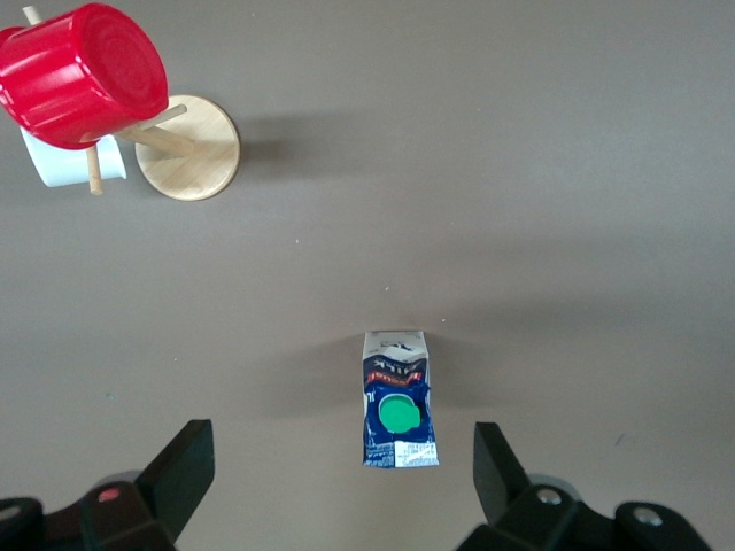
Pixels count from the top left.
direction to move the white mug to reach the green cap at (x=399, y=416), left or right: right
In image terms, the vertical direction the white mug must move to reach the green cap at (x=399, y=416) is down.
